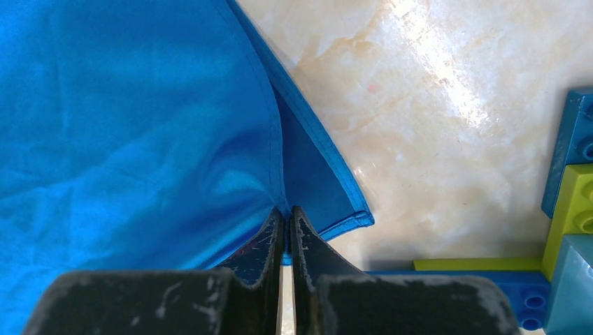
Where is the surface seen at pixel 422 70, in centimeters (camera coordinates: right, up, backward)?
(5.8, 4.6, -13.9)

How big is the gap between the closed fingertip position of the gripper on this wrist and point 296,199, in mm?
26

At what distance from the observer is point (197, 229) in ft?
0.622

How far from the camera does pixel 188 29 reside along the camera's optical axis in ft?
0.470

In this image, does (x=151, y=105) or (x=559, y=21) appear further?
(x=151, y=105)

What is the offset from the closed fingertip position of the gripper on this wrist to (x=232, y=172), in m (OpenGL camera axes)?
(-0.031, 0.019, -0.016)

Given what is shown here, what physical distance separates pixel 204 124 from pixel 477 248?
172 millimetres

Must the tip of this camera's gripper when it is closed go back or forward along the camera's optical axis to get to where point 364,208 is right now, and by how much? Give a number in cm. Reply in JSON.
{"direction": "forward", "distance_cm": 2.3}

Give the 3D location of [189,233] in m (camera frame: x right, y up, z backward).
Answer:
(-0.068, -0.041, -0.193)

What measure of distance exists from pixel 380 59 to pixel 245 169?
3.41 inches

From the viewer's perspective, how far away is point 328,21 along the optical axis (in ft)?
0.450

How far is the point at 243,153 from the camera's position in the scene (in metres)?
0.162

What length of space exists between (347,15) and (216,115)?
0.263ft

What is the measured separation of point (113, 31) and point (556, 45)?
0.203 m

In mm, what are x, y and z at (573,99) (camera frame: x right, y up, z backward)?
(120, 30, -129)

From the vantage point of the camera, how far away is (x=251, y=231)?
178 millimetres

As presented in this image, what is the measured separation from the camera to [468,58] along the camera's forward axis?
0.439 ft

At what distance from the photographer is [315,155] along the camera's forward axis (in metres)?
0.163

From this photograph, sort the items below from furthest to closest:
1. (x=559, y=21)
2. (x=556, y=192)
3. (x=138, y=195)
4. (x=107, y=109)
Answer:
(x=138, y=195) → (x=107, y=109) → (x=556, y=192) → (x=559, y=21)

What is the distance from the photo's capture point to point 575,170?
132 mm

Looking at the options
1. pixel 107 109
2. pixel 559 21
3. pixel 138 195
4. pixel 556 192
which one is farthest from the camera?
pixel 138 195

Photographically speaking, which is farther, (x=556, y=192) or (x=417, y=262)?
(x=417, y=262)

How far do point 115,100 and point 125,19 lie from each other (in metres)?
0.044

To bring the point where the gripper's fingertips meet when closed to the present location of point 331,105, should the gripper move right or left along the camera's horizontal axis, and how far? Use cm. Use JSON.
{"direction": "right", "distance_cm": 2.2}

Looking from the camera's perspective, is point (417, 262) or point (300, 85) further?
point (417, 262)

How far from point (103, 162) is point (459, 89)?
202 mm

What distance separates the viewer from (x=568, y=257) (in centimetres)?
14.1
